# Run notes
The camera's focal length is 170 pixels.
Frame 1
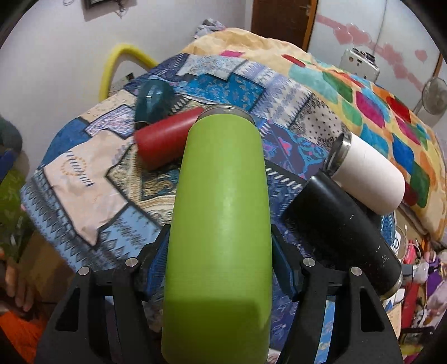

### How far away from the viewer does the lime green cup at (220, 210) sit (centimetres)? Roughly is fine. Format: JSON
{"result_cm": 9}

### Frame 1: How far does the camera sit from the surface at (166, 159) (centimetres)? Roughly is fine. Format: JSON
{"result_cm": 22}

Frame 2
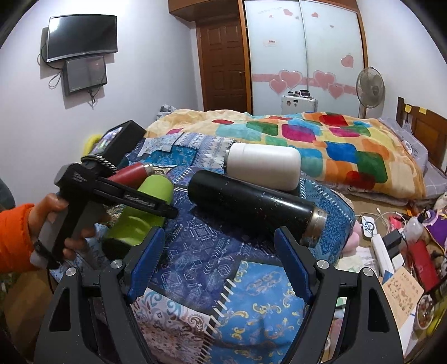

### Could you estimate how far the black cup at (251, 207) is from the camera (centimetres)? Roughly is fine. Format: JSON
{"result_cm": 22}

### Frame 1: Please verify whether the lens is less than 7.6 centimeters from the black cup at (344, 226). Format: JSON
{"result": false}

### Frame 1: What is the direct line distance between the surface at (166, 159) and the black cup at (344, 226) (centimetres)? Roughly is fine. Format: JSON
{"result_cm": 23}

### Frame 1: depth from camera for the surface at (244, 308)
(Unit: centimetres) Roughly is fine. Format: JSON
{"result_cm": 6}

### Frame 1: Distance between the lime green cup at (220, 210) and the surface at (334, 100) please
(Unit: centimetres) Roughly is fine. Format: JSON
{"result_cm": 55}

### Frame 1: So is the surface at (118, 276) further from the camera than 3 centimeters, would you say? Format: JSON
{"result": true}

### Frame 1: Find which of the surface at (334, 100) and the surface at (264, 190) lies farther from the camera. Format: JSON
{"result": "surface at (334, 100)"}

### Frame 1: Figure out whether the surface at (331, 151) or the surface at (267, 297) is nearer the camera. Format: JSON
{"result": "surface at (267, 297)"}

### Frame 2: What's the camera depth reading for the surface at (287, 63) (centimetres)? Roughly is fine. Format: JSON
{"result_cm": 155}

